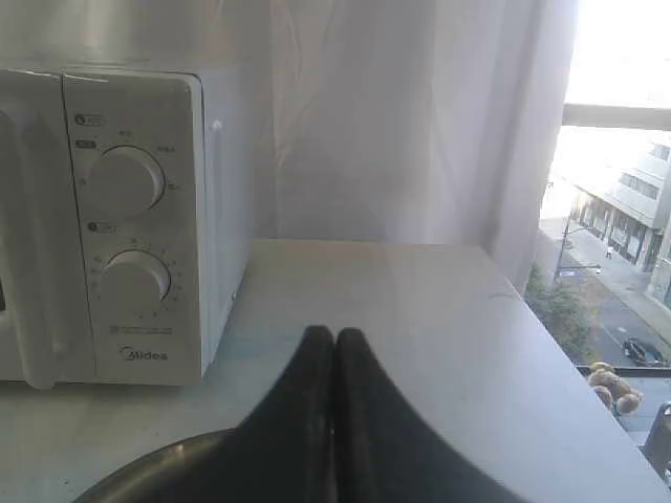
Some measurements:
Prompt: distance camera the knob panel
Response: 357 millimeters.

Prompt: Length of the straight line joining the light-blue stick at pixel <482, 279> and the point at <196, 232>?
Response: This photo doesn't show any light-blue stick.

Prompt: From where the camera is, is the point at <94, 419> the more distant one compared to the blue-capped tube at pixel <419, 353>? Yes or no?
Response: I can't see the blue-capped tube here.

Prompt: Looking at this photo, is the white curtain at pixel <397, 116> farther from the camera than the point at <145, 212>? Yes or no?
Response: Yes.

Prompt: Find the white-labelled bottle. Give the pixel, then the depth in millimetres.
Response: The camera can't see the white-labelled bottle from here.

Prompt: How far would I have to move to get from the point at <401, 212> to the point at <61, 357> in a straight line?
Response: 532 millimeters.

